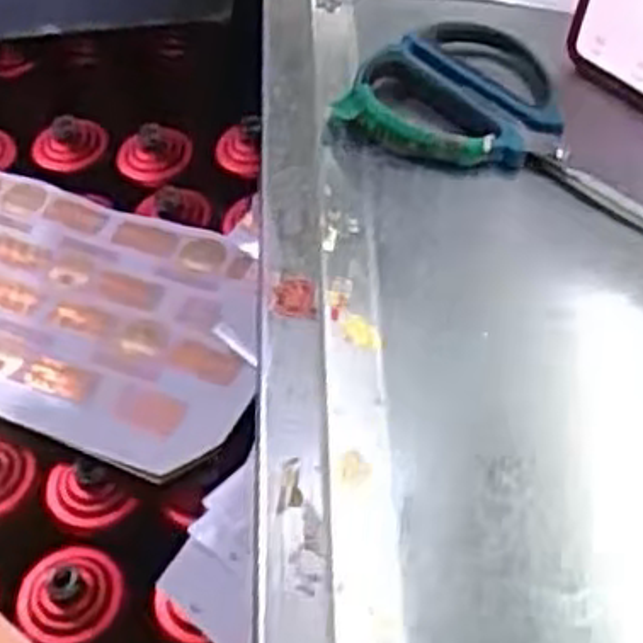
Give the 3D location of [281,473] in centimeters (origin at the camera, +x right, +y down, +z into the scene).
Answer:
(-1.3, 5.0, 37.7)

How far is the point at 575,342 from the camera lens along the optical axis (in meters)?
0.412

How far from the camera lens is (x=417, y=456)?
0.383 meters

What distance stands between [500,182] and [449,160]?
0.077ft

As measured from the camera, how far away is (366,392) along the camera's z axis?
0.400 metres

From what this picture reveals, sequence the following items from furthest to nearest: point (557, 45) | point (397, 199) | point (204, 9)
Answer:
1. point (204, 9)
2. point (557, 45)
3. point (397, 199)

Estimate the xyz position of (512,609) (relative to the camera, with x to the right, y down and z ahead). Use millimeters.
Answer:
(58, 86, 350)

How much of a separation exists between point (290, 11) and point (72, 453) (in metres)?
0.443

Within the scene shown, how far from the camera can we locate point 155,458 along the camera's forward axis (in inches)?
33.84

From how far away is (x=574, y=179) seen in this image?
46.2 cm

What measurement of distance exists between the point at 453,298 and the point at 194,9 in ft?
2.854

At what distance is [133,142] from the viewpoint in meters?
1.116

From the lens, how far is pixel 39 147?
113.2 cm

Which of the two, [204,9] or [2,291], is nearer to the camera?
[2,291]

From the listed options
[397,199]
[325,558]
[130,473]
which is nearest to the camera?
[325,558]

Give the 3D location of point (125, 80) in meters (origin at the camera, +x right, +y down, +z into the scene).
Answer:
(-0.214, -0.262, 1.217)

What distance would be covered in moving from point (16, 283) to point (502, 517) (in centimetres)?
69.5

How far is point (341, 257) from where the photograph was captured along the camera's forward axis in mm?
442

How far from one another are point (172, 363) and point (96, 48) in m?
0.453

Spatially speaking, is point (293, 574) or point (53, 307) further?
point (53, 307)

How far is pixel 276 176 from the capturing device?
0.464 metres

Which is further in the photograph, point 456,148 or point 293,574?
point 456,148

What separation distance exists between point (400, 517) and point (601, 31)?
25.3 cm
